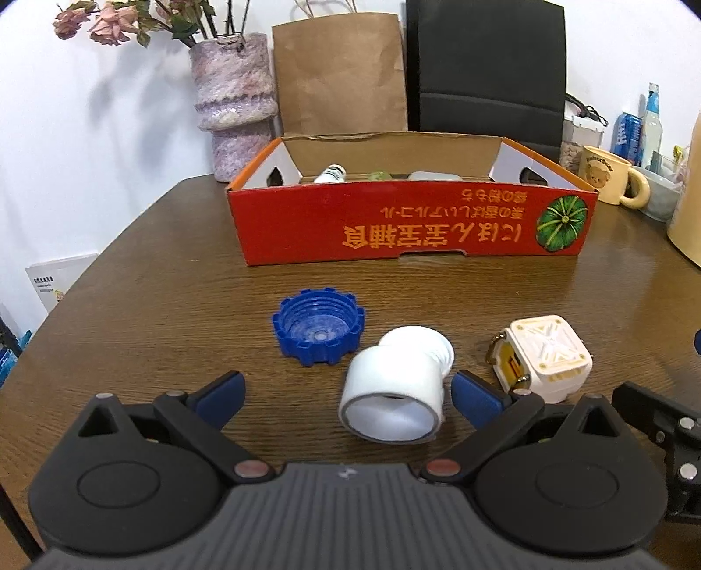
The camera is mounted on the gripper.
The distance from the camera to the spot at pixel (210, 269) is 0.279 m.
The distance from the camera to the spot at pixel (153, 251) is 0.320 m.
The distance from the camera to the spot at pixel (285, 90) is 0.453 m.
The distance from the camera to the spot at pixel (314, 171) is 0.443 m.
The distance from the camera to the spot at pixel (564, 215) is 0.242 m.
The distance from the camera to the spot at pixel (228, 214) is 0.381 m.
